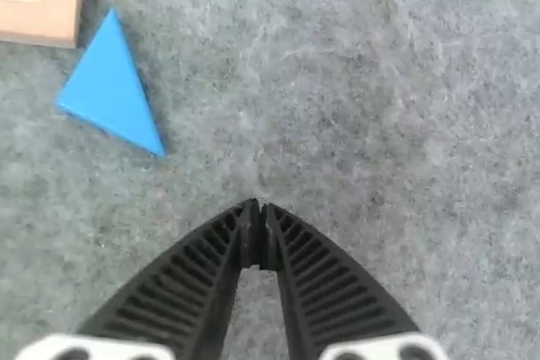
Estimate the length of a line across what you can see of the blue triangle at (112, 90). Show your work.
Real size ≈ 2.4 cm
Opposite edges: (61, 108), (140, 81)
Apparent size = √((140 − 61)² + (108 − 81)²) = 83 px
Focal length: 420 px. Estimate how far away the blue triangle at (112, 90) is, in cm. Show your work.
Distance from the camera = focal length × real size ÷ apparent size = 420 × 2.4 ÷ 83 = 12.1 cm
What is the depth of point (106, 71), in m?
0.131
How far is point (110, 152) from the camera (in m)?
0.137
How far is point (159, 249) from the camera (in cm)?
13.8
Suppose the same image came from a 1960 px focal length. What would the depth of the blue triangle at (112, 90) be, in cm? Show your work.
Distance from the camera = focal length × real size ÷ apparent size = 1960 × 2.4 ÷ 83 = 56.7 cm
